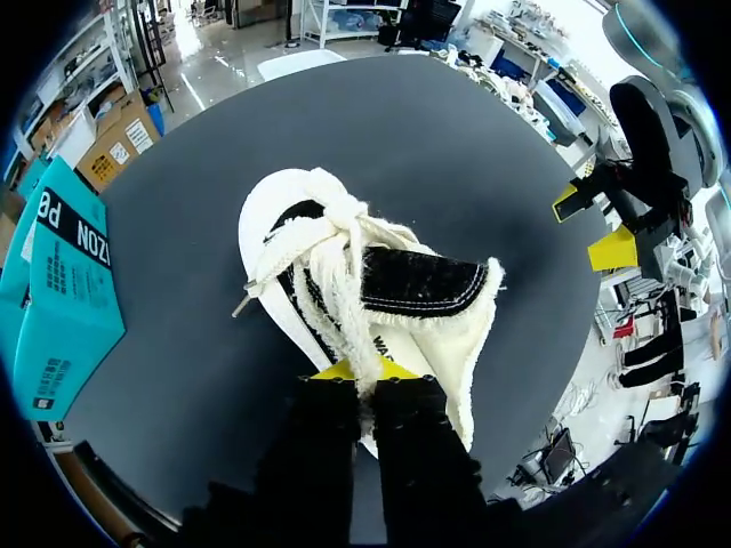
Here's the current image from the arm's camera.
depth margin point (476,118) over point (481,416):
0.17 m
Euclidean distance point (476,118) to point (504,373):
0.44 m
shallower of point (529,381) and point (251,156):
point (529,381)
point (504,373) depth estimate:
0.21 m
